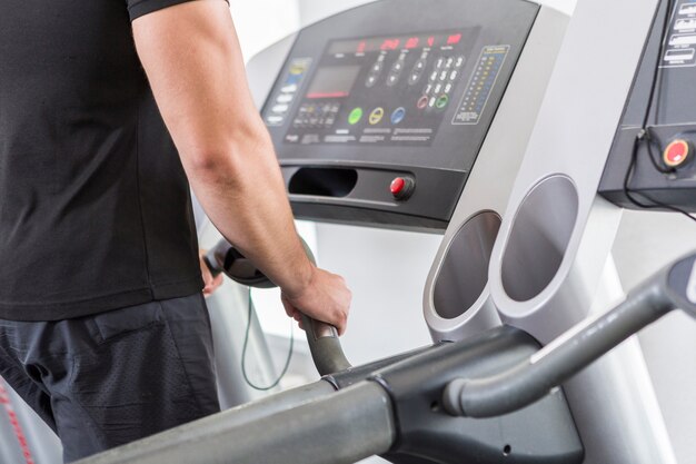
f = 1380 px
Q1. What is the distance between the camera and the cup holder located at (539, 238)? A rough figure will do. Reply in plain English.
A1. The camera is 2.0 meters from the cup holder located at (539, 238).

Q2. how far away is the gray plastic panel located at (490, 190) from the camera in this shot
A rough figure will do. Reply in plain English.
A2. Roughly 2.1 meters.

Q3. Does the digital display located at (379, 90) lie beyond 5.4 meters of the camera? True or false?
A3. false

